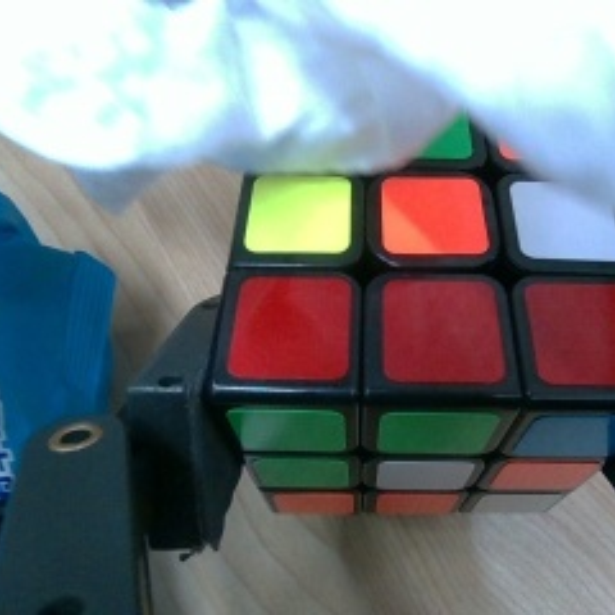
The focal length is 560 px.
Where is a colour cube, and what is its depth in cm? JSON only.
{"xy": [439, 365], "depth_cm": 6.9}
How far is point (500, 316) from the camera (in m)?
0.07
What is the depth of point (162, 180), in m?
0.20
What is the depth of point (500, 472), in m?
0.08
